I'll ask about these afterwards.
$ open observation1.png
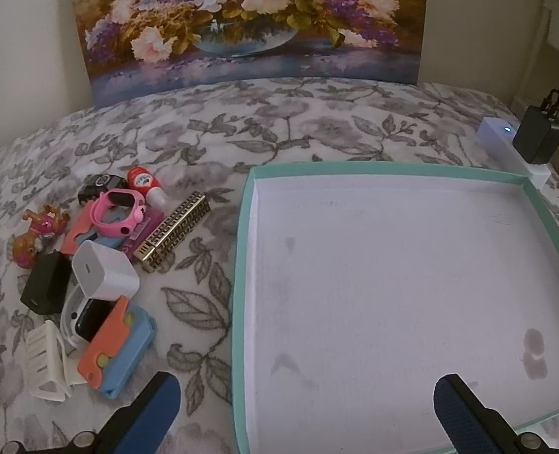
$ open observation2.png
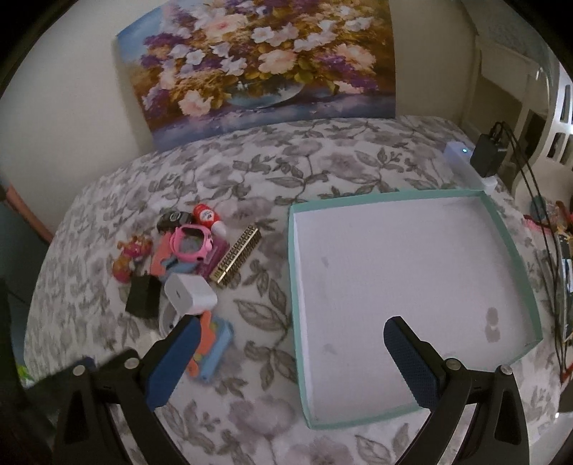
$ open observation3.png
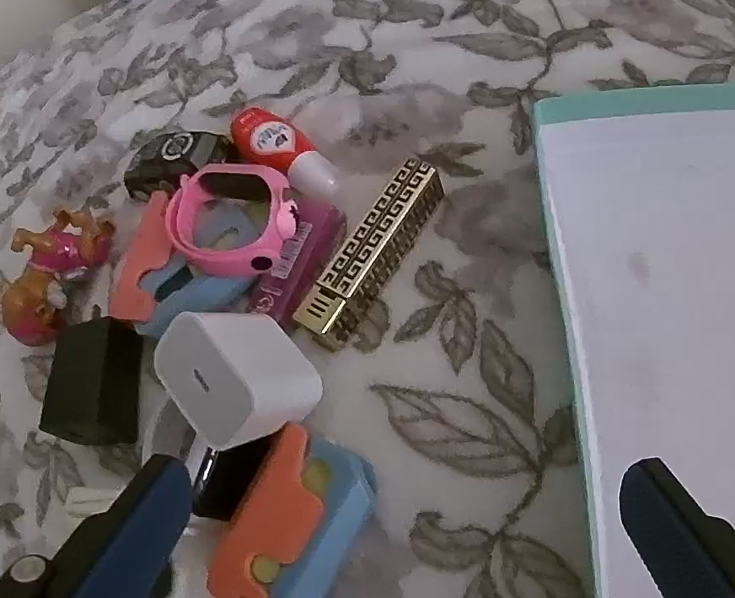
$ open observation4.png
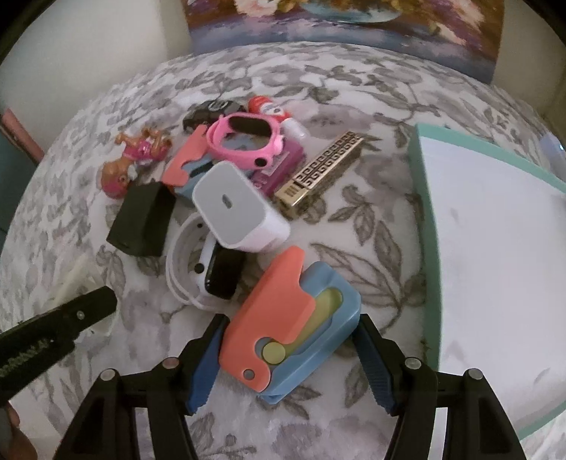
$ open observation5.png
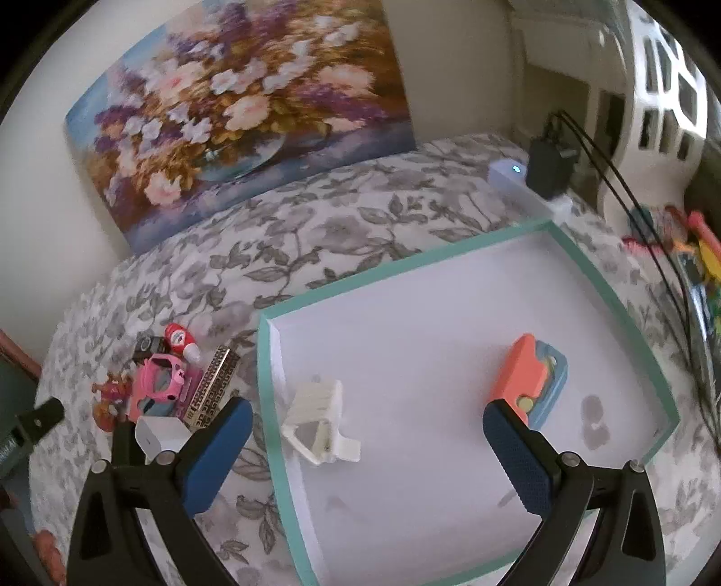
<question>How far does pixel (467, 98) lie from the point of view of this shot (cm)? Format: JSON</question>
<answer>{"value_cm": 37.6}</answer>
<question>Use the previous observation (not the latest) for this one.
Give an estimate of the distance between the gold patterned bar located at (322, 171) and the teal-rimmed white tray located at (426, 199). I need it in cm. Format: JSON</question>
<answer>{"value_cm": 6.8}</answer>
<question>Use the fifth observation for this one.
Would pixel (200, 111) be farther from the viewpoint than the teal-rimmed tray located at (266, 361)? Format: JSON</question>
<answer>{"value": true}</answer>
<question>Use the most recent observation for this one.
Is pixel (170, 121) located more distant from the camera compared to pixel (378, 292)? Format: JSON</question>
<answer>{"value": true}</answer>
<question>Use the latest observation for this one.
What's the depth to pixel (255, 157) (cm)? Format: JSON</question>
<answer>{"value_cm": 36.2}</answer>
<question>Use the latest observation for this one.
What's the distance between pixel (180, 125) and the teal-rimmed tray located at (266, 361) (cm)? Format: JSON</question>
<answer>{"value_cm": 41.2}</answer>
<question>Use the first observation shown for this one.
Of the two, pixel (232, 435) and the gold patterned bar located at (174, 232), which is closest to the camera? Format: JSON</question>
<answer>{"value": "pixel (232, 435)"}</answer>
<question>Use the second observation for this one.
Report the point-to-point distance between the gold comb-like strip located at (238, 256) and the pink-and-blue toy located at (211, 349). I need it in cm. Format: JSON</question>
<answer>{"value_cm": 10.5}</answer>
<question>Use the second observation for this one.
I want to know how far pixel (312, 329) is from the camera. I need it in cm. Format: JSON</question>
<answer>{"value_cm": 20.2}</answer>
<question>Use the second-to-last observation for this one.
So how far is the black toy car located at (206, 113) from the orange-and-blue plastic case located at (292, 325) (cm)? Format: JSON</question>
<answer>{"value_cm": 19.3}</answer>
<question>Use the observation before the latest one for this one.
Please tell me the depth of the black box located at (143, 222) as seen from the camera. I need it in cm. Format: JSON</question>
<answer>{"value_cm": 13.7}</answer>
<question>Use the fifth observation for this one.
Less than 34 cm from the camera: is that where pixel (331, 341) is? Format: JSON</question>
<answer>{"value": true}</answer>
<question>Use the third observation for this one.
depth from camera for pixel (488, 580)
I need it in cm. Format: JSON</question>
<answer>{"value_cm": 14.7}</answer>
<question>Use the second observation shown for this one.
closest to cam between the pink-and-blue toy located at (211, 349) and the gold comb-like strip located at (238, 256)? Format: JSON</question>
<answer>{"value": "pink-and-blue toy"}</answer>
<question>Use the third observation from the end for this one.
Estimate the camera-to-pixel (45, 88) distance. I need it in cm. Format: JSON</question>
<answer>{"value_cm": 40.0}</answer>
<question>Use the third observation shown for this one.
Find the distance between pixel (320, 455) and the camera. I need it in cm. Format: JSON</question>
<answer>{"value_cm": 16.2}</answer>
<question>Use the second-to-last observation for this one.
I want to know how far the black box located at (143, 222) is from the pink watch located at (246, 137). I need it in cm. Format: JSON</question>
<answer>{"value_cm": 10.0}</answer>
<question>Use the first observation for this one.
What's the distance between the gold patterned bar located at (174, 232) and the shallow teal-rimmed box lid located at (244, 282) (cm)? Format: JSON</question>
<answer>{"value_cm": 8.8}</answer>
